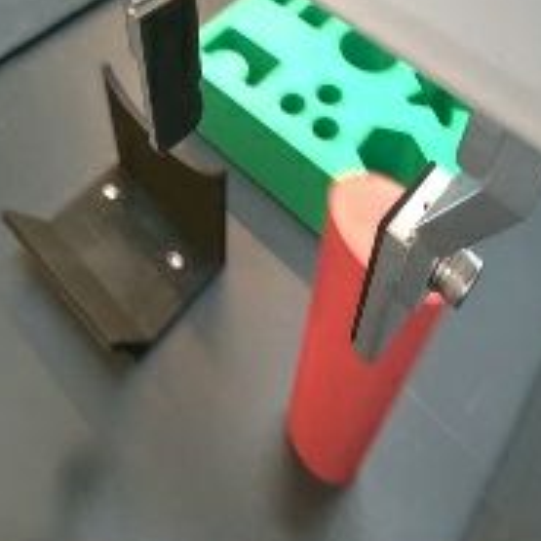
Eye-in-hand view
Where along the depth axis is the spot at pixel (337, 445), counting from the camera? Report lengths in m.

About 0.24 m.

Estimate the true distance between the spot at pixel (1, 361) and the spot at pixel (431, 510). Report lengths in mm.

Roughly 287 mm.

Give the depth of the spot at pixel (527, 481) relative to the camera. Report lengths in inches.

Maybe 10 in.

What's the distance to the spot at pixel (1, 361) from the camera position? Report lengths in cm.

30 cm.

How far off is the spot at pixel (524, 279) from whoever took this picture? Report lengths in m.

0.36 m.

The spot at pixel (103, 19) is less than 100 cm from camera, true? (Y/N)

Y

